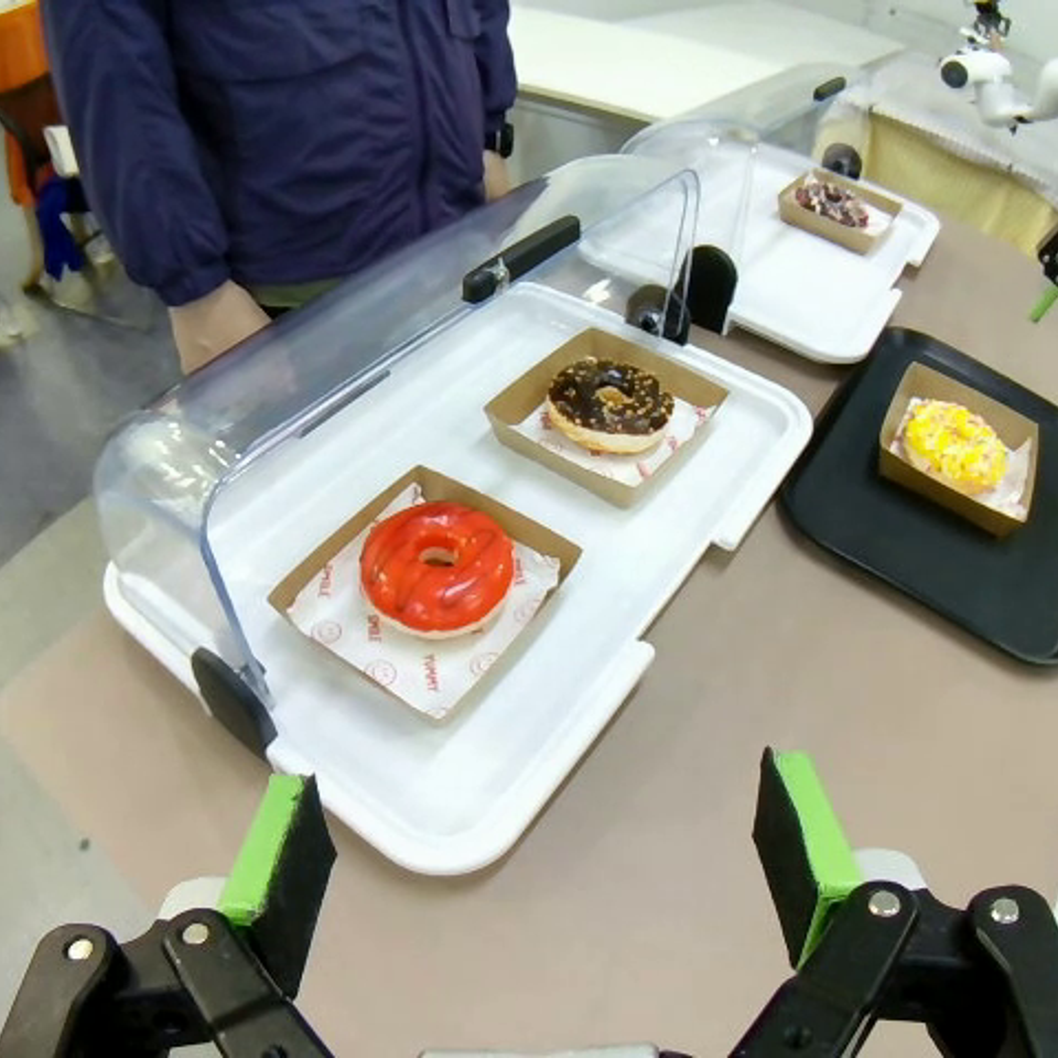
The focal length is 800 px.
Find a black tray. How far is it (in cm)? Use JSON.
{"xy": [1017, 589], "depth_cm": 50.5}
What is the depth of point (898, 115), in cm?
155.7
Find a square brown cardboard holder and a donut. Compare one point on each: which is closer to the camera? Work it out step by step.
Square brown cardboard holder: pixel (512, 406), depth ≈ 57.5 cm
Donut: pixel (439, 560), depth ≈ 47.1 cm
Compare the depths: 47.1 < 57.5
Closer to the camera: donut
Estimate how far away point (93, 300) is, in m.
2.32
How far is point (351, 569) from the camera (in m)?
0.49
